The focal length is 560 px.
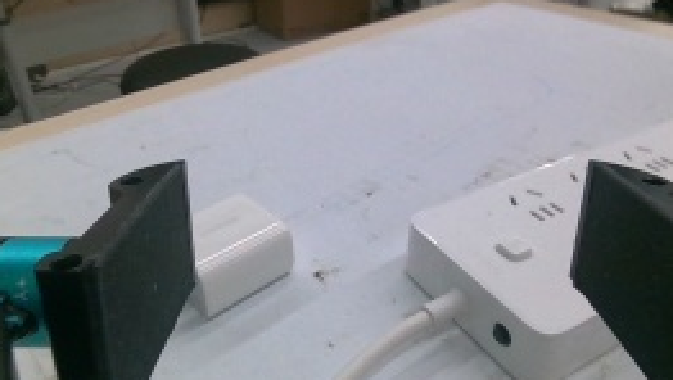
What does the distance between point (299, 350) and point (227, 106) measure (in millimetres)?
254

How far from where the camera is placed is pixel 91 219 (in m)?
0.312

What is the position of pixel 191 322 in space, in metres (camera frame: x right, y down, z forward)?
(-0.064, 0.058, 0.246)

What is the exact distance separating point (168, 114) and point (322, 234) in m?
0.195

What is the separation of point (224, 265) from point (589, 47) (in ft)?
1.486

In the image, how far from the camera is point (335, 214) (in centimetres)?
31.2

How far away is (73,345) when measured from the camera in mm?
69

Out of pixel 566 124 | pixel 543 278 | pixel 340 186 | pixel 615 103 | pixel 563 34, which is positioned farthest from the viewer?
pixel 563 34

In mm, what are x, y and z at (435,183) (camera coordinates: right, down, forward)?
(59, -4, 337)

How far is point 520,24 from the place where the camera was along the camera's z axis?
607 millimetres

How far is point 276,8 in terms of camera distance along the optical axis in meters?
2.623

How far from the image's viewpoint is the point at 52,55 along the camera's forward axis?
170.3 centimetres

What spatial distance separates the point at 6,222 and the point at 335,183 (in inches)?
7.43

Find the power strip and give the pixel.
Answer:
(550, 260)

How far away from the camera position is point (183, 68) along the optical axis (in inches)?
45.65

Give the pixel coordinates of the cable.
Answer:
(355, 378)

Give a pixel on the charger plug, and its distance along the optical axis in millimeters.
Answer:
(240, 255), 244 millimeters

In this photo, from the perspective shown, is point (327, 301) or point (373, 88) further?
point (373, 88)

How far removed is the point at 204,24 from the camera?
8.746 feet

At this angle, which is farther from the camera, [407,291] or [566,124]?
[566,124]
